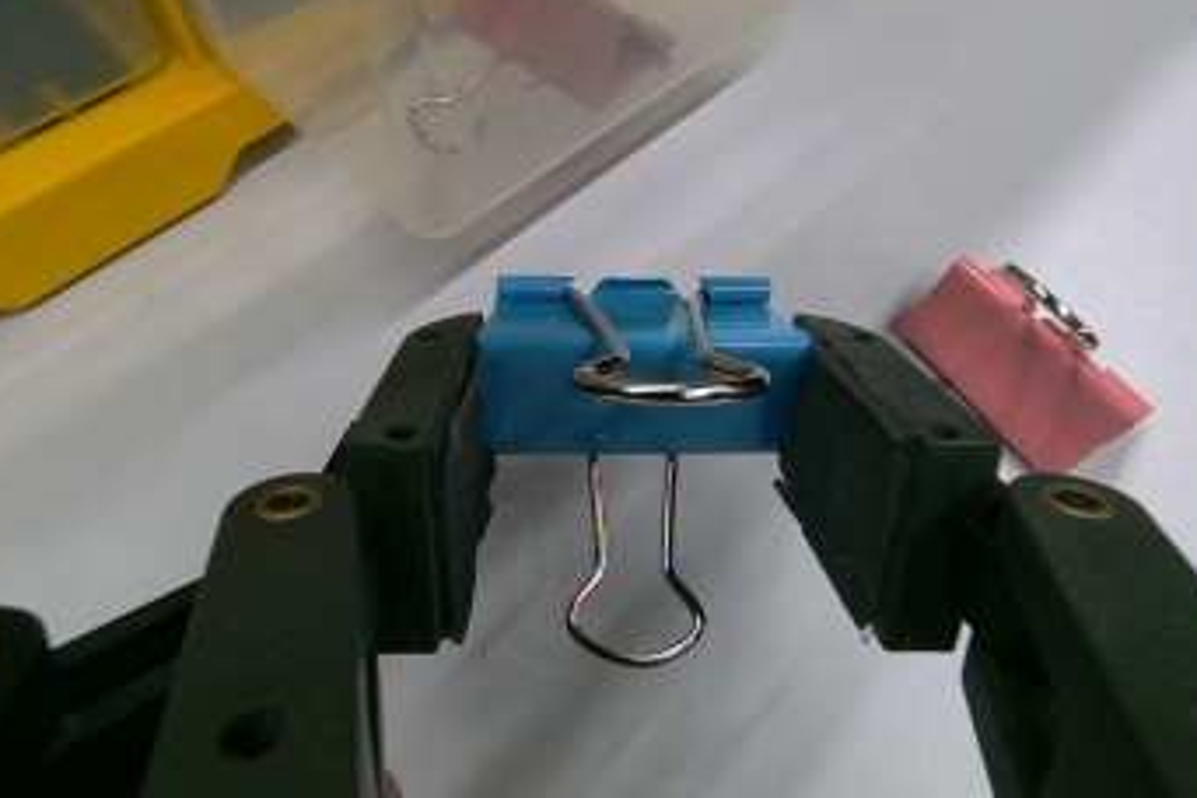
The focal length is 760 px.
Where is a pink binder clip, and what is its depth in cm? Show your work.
Location: (1006, 351)
Endpoints: (942, 279), (1105, 442)
Size in the image = sqrt((1105 - 942)^2 + (442 - 279)^2) = 231 px
Actual size: about 4.1 cm
Depth = focal length * actual size / size in the image = 760 * 4.1 / 231 = 13.5 cm
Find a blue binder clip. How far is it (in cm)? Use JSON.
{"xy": [631, 358], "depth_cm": 9.6}
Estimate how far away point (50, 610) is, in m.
0.127
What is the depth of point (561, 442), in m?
0.099
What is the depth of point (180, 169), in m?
0.165
